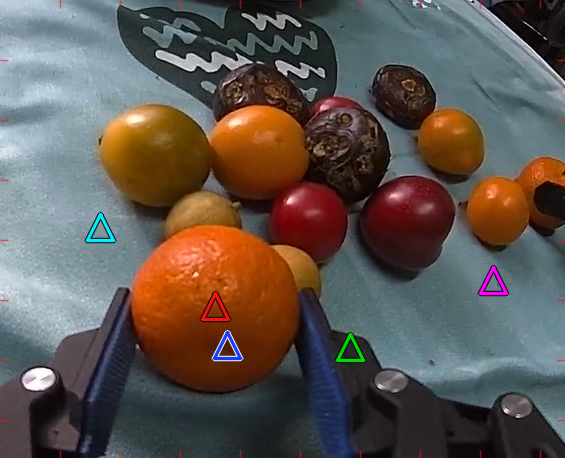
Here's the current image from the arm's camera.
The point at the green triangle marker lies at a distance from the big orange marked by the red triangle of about 3.3 cm.
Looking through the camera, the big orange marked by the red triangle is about 10.0 cm away.
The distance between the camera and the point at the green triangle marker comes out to 9.3 cm.
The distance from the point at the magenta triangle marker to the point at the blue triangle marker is 15.9 cm.
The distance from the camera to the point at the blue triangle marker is 10.2 cm.
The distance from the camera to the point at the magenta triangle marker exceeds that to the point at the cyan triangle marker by 5.6 cm.
